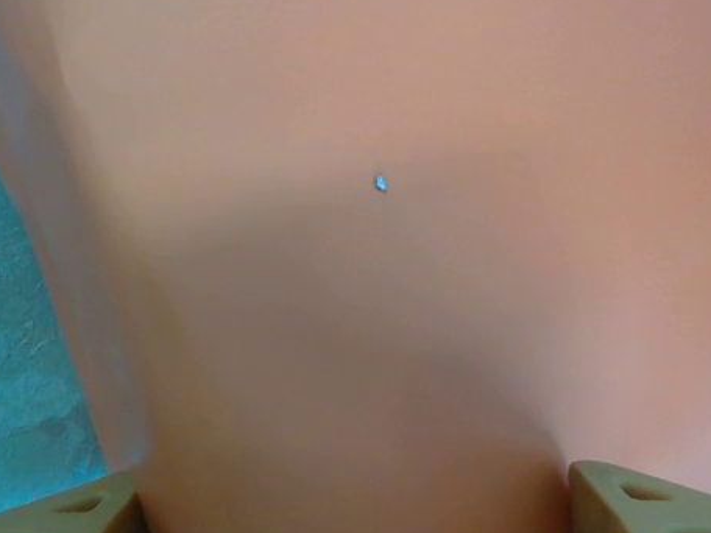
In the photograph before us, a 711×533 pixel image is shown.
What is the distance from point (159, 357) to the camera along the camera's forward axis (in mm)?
86

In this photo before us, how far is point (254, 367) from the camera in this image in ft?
0.29

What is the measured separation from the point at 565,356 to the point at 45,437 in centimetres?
9.7

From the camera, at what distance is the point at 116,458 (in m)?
0.12

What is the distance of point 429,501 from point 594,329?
49 mm

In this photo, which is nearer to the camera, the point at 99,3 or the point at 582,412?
the point at 99,3

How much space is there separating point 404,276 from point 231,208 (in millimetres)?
30

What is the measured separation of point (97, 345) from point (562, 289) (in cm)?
8.6

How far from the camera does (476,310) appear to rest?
0.10 metres

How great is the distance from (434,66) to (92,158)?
6.0cm

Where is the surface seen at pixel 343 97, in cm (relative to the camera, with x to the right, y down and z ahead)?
(-0.2, -2.8, 10.2)

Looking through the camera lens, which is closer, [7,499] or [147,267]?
[147,267]

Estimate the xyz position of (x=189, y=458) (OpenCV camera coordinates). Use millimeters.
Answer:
(-24, 27, 86)

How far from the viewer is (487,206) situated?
11.0 cm

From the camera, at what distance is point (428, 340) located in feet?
0.32

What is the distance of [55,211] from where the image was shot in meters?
0.10

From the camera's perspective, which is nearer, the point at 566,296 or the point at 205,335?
the point at 205,335

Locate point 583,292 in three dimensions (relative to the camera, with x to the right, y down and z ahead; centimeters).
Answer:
(4.4, 0.5, 11.8)

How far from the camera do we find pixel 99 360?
10.9 cm

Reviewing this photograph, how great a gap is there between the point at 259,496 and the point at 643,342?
84 millimetres

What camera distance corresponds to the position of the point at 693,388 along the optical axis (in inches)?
5.04
